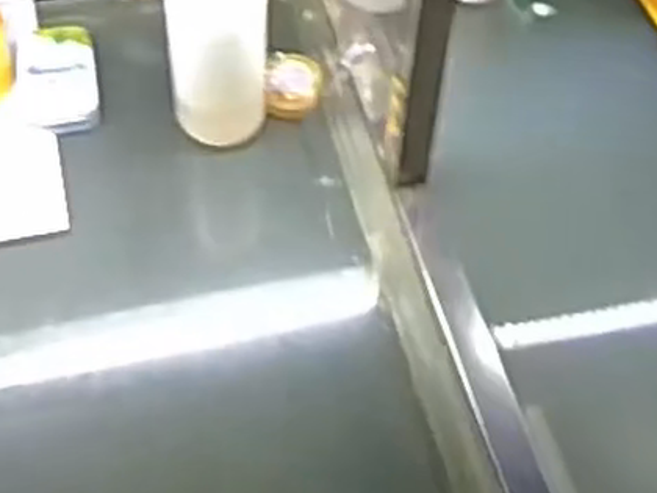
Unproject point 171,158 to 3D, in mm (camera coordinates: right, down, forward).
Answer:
(-135, -75, 931)

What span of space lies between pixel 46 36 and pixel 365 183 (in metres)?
0.320

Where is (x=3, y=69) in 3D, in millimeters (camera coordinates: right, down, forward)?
(-281, -153, 930)

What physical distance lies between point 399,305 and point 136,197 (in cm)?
23.7

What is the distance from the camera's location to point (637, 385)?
91.0 centimetres

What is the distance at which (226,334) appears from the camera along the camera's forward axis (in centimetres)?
82.3

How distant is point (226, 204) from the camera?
909 millimetres

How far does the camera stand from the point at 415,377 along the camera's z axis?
797 millimetres

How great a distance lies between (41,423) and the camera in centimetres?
76.7

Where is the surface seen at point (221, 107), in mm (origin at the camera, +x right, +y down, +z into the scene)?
(-87, -112, 877)

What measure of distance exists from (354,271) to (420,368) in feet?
0.330

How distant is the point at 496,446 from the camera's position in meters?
0.764

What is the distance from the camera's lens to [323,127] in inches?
37.63

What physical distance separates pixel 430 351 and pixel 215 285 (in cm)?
17.5

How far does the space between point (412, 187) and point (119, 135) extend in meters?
0.254

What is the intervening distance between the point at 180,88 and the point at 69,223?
142mm

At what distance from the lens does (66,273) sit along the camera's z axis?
0.855 metres

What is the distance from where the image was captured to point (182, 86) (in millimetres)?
870
